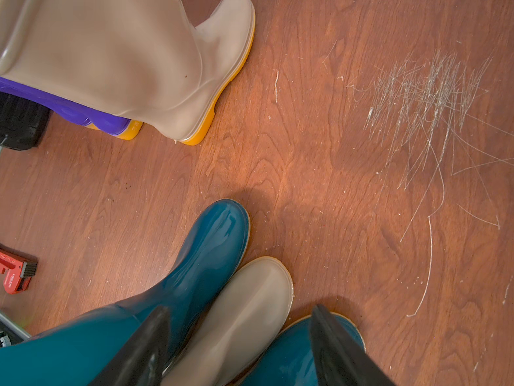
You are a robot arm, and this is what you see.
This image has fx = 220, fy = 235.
with the beige boot located at (121,56) as reference, is the outer teal boot located at (283,372) up or down in the image
=> Down.
In relation to the beige boot located at (121,56), is the outer teal boot located at (283,372) right or left in the image?
=> Right.
Would moving the gripper ahead by 0.13 m carry its fingertips past the beige boot located at (121,56)?
=> No.
